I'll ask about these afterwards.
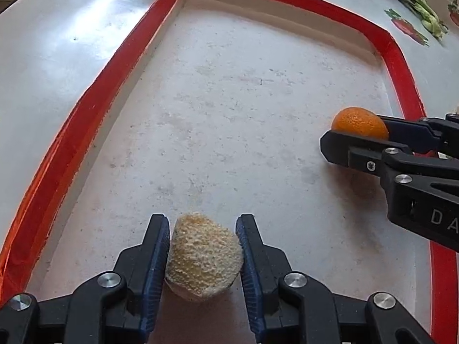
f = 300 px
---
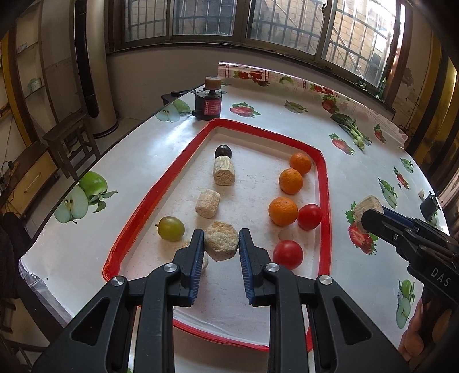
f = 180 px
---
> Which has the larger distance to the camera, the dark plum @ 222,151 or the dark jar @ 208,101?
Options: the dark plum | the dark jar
the dark jar
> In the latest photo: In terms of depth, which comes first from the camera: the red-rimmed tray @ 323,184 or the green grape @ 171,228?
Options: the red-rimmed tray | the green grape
the green grape
